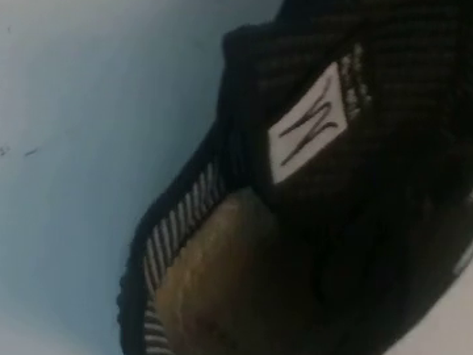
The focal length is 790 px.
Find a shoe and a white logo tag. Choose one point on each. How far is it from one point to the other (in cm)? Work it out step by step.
Shoe: pixel (406, 95), depth ≈ 23.6 cm
White logo tag: pixel (310, 128), depth ≈ 22.4 cm
Gap in the image plane ≈ 3.3 cm
Depth gap = 23.6 − 22.4 = 1.2 cm
Distance = √(gap in the image plane² + depth gap²) = √(3.3² + 1.2²) = 3.5 cm
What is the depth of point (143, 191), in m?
0.305
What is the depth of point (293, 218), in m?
0.248
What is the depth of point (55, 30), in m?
0.308
